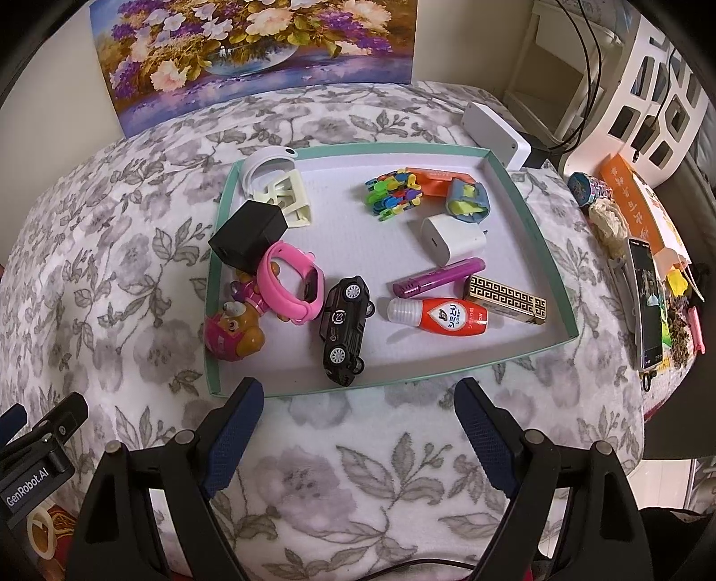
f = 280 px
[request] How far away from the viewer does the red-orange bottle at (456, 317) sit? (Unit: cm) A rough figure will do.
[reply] That's 19 centimeters.
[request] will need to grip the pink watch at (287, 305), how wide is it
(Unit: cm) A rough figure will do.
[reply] Close to 5 centimeters.
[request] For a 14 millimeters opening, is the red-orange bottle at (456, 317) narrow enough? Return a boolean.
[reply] false
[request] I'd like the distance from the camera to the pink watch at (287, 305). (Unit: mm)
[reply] Roughly 171 millimeters.
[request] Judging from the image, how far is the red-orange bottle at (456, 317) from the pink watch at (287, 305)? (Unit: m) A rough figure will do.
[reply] Roughly 0.12 meters in a straight line.
